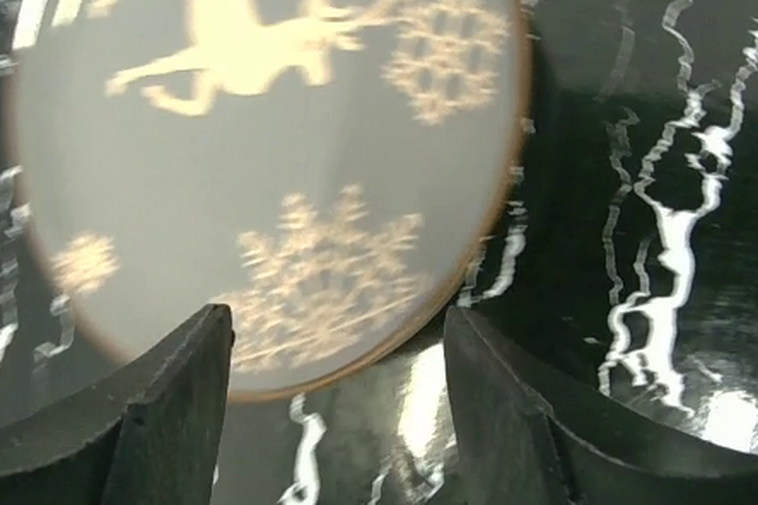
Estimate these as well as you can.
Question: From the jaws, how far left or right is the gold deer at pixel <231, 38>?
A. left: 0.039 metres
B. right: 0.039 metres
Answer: A

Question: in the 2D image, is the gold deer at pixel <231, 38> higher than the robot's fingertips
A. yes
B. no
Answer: A

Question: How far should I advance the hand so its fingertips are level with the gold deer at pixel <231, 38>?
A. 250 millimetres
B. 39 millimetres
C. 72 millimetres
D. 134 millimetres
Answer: D

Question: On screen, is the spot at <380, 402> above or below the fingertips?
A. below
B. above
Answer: A

